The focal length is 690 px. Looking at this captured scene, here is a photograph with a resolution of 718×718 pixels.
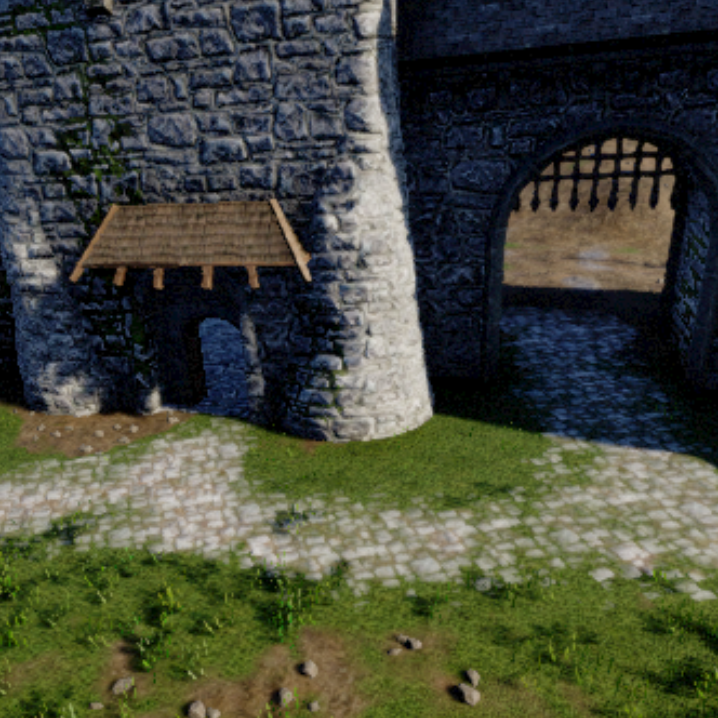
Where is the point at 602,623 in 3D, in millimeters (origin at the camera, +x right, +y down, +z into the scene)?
(3774, 4254, 11793)

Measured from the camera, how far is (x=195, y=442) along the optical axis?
17.3m

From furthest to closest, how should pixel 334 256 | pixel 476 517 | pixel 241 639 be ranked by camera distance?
pixel 334 256 > pixel 476 517 > pixel 241 639

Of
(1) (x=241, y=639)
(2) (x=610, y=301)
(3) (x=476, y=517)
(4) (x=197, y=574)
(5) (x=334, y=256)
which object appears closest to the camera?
(1) (x=241, y=639)

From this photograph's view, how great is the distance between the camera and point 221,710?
391 inches

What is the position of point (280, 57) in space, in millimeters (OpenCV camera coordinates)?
(-1764, -6424, 14844)

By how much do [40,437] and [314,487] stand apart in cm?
799

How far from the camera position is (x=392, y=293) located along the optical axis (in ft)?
53.9

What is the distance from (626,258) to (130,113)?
23.0m

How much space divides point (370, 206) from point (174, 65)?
5449 millimetres

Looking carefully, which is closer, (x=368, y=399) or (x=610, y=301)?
(x=368, y=399)

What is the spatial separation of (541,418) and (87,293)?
12.3 meters

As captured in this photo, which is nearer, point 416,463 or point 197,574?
point 197,574

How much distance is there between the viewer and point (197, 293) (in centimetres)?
1776

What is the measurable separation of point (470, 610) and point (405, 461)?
190 inches

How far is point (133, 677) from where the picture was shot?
9937 millimetres

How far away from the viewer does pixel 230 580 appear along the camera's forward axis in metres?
12.5

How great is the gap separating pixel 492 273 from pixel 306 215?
5.59 m

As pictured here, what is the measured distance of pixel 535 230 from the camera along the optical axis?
35779 mm

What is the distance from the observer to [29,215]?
56.7ft

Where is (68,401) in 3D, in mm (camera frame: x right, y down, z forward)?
(-8356, 1209, 18705)

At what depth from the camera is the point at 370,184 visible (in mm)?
15621

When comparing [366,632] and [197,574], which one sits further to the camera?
[197,574]
